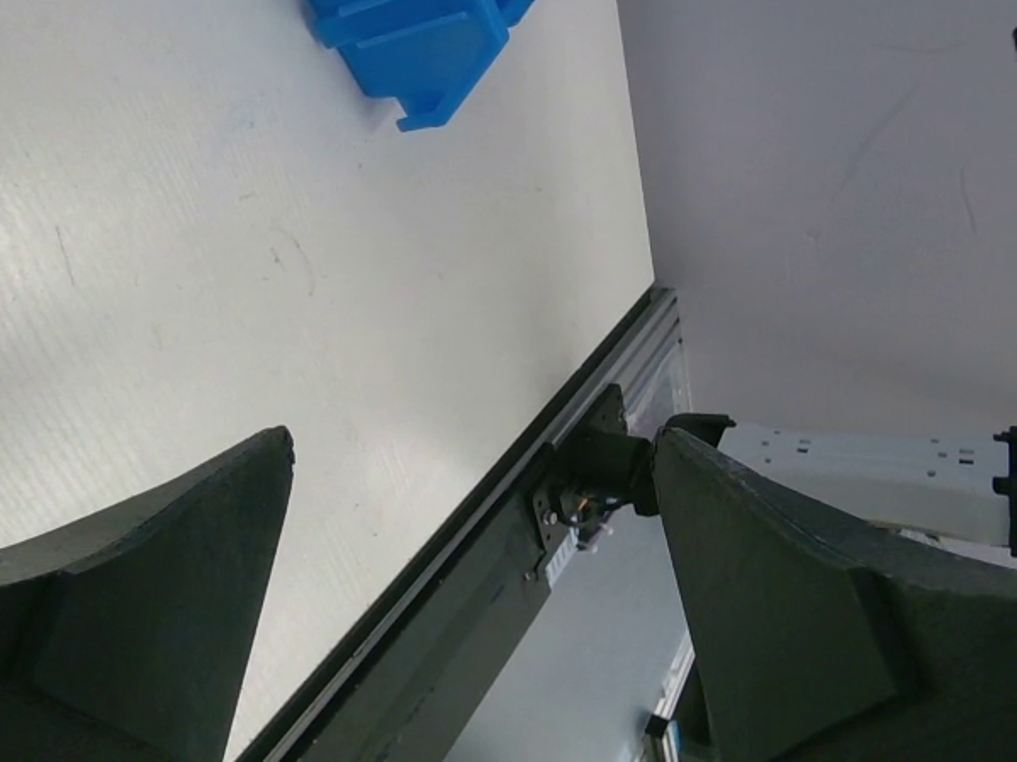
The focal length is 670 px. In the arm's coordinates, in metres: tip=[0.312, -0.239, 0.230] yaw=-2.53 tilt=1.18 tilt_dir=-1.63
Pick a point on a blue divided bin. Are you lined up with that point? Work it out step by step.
Blue divided bin: pixel (418, 19)
Going straight down, the gripper lands at: (42, 386)
Gap right in the picture ≈ 0.144 m
Gap up in the picture ≈ 0.174 m
Picture right, in the arm's axes = (cos(yaw), sin(yaw)) = (cos(-2.53), sin(-2.53)) = (-0.819, -0.574)
Picture up, in the arm's axes = (-sin(yaw), cos(yaw)) = (0.574, -0.819)
Move = gap right · picture right + gap up · picture up = 0.144 · (-0.819, -0.574) + 0.174 · (0.574, -0.819) = (-0.018, -0.225) m
Target = tip + move = (0.312, -0.239) + (-0.018, -0.225) = (0.294, -0.464) m
Length of the move = √((-0.018)² + (-0.225)²) = 0.226 m
Lined up (within 0.02 m)? 0.226 ≥ 0.02, so no
